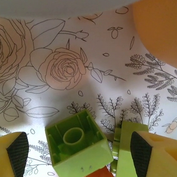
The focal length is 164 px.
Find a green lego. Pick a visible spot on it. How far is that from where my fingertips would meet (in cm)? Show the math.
Where the fingertips would meet: pixel (79, 138), depth ≈ 9.4 cm
Green lego: pixel (76, 145), depth ≈ 8.9 cm
Forward = object depth - fingertip depth = 8.9 - 9.4 = -0.5 cm
Right of the fingertips ≈ -0.1 cm
Down from the fingertips ≈ 0.2 cm
Straight-line distance = sqrt(forward^2 + right^2 + down^2) = sqrt((-0.5)^2 + (-0.1)^2 + 0.2^2) = 0.5 cm
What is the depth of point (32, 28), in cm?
8.5
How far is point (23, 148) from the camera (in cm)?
8.8
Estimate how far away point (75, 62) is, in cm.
9.9
